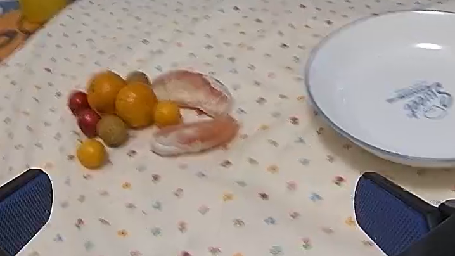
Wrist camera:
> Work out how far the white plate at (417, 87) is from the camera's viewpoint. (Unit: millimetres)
It's roughly 384 millimetres from the lens.
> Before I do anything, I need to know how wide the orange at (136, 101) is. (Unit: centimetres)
My estimate is 3.5 centimetres.
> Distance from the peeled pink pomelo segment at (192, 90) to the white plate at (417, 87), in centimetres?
It's about 20.4 centimetres.
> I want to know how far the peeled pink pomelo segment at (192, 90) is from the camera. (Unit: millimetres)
Around 435 millimetres.
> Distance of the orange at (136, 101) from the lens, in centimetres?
Its depth is about 41.7 centimetres.
